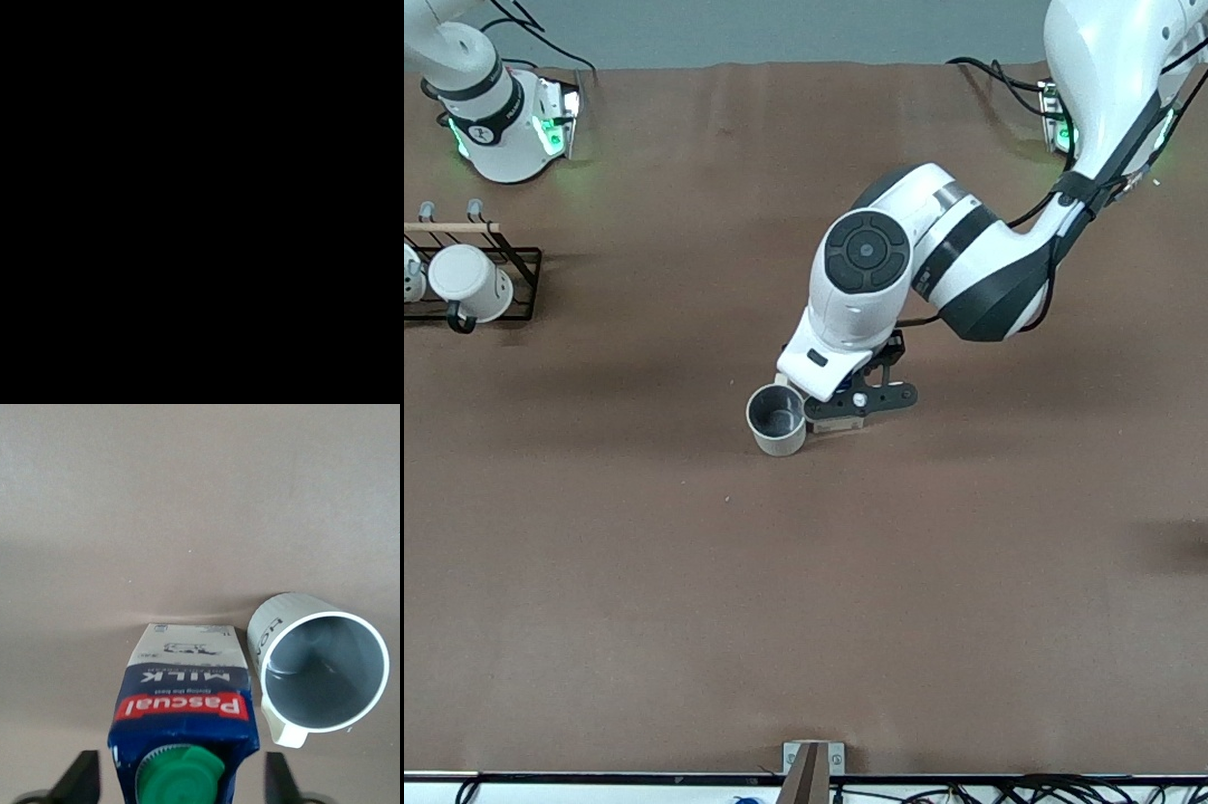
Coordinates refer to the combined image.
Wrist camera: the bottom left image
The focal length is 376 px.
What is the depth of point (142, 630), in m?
0.32
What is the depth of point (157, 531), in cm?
30.0
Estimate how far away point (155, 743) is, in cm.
15.0
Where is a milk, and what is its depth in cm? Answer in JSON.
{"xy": [182, 713], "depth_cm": 16.0}
